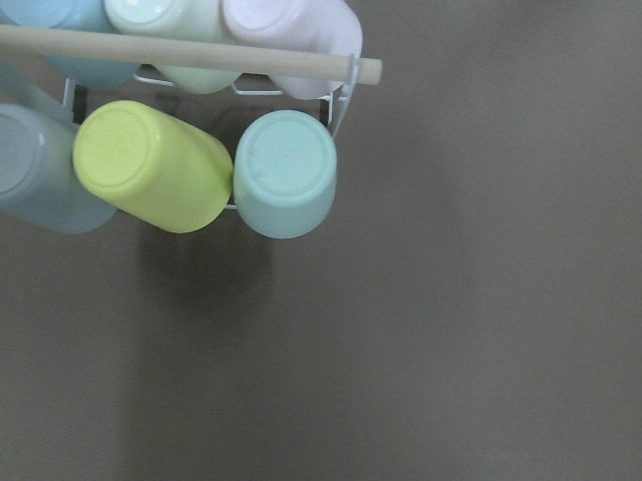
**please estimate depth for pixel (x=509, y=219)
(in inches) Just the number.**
17.5

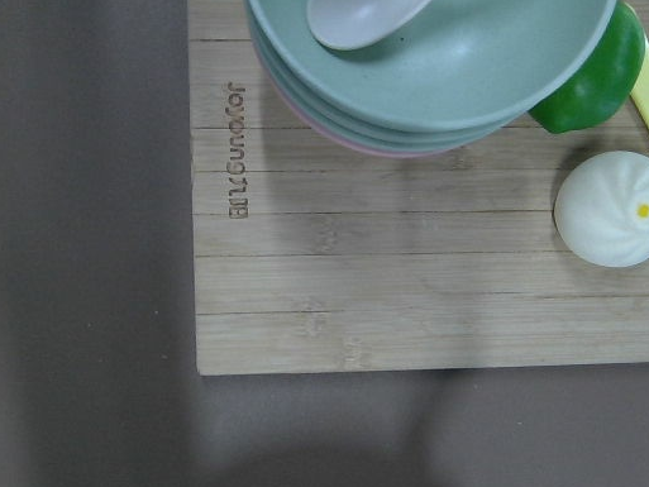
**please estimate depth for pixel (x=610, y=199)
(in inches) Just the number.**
11.4

